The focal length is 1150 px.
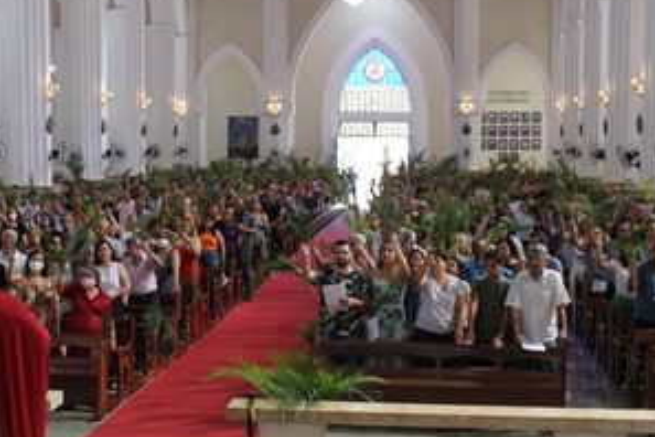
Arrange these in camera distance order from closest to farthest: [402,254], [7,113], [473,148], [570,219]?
[402,254], [570,219], [7,113], [473,148]

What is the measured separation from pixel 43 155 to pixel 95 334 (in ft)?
45.0

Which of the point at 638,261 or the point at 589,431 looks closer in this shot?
the point at 589,431

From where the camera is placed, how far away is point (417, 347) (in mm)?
8796

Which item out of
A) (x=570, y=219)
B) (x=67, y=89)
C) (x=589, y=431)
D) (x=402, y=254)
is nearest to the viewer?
(x=589, y=431)

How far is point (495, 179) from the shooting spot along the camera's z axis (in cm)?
2704

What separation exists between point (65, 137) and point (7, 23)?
4.78m

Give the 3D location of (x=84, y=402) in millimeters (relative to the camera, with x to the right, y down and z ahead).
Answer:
(-1933, 1469, 9048)

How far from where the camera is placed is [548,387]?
328 inches

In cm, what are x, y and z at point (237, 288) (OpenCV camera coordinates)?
(-127, 98, 1612)

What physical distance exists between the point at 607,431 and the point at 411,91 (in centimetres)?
3422

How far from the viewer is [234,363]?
11397 mm

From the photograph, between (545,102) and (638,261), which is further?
(545,102)

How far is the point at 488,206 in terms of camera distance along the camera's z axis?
18.1 meters

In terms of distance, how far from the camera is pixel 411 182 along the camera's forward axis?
25.3 meters

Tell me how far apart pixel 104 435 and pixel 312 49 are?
107 feet

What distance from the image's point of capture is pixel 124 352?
985cm

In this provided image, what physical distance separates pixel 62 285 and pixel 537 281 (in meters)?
4.05

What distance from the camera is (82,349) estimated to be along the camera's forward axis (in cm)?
1002

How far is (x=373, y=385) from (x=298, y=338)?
4.74 m

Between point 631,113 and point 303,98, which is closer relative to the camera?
point 631,113

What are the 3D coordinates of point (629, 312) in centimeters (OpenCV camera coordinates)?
(273, 85, 1070)

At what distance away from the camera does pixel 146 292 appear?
37.4 ft
